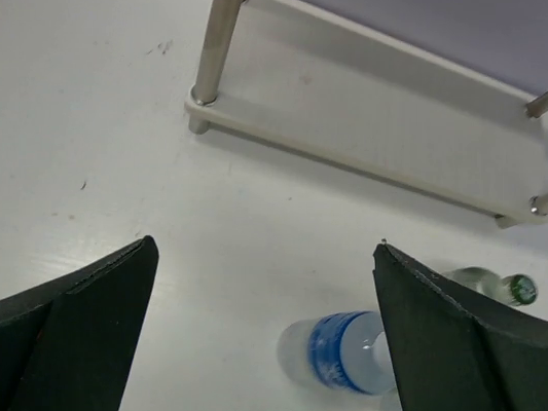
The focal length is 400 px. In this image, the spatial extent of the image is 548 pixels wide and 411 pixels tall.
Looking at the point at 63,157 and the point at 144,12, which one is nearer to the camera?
the point at 63,157

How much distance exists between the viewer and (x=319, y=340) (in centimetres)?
33.7

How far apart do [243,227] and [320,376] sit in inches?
7.73

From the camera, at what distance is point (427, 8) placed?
582 millimetres

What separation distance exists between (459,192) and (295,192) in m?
0.206

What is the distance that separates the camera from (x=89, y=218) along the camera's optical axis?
43.1 cm

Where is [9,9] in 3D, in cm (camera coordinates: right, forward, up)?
(-31.9, 48.3, 23.6)

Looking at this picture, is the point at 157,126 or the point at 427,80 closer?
the point at 157,126

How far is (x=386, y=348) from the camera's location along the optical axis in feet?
0.877

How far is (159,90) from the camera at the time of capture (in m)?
0.503

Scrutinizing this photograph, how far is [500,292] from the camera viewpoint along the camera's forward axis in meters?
0.366

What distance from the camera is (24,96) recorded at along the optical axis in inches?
17.87

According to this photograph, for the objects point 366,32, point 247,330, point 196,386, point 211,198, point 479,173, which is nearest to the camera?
point 196,386

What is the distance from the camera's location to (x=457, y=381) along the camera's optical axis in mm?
80

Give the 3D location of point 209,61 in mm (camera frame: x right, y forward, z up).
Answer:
(-61, 381, 137)

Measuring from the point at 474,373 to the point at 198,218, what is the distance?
411 mm

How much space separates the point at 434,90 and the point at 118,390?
0.545m

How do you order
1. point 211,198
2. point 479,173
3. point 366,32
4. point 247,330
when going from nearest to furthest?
point 247,330 < point 211,198 < point 479,173 < point 366,32

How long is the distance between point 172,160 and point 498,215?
0.466 metres

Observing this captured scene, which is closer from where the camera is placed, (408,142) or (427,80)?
(408,142)

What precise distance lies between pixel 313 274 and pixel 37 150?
13.34 inches

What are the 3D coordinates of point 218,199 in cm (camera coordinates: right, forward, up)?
(-6.6, 47.8, 0.7)

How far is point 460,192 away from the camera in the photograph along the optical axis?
501mm
